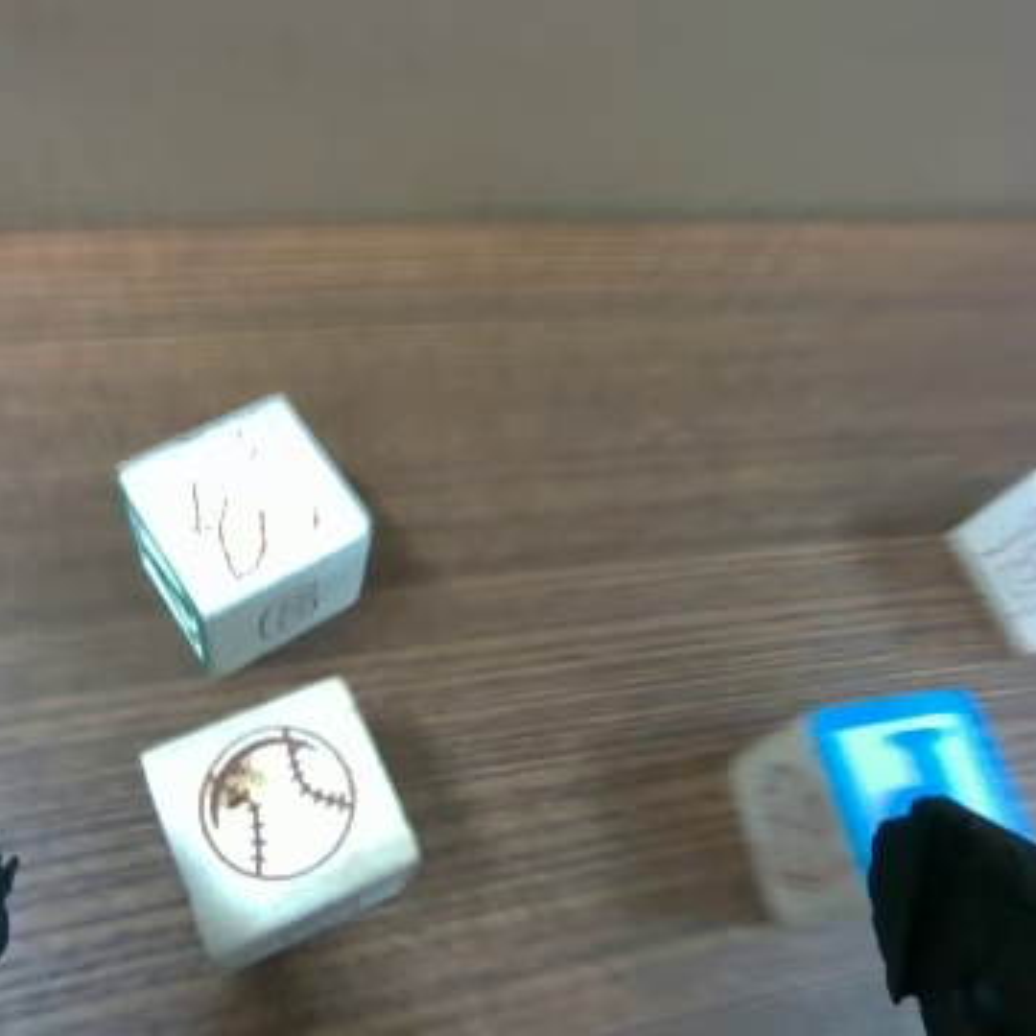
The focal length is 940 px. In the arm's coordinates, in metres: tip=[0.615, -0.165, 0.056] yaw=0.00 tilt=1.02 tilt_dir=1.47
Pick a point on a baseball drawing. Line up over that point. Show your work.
Baseball drawing: pixel (274, 804)
Where the gripper would land: (382, 938)
Error right in the image ~ -0.019 m
Error up in the image ~ 0.013 m
Image right, in the arm's axes = (cos(yaw), sin(yaw)) = (cos(0.00), sin(0.00)) = (1.000, 0.000)
Image up, in the arm's axes = (-sin(yaw), cos(yaw)) = (0.000, 1.000)
Move = error right * image right + error up * image up = -0.019 * (1.000, 0.000) + 0.013 * (0.000, 1.000) = (-0.019, 0.013) m
New position = tip + move = (0.615, -0.165) + (-0.019, 0.013) = (0.596, -0.152) m
Length of the move = sqrt((-0.019)**2 + 0.013**2) = 0.023 m
Lined up already (within 0.02 m)? 0.023 >= 0.02, so no
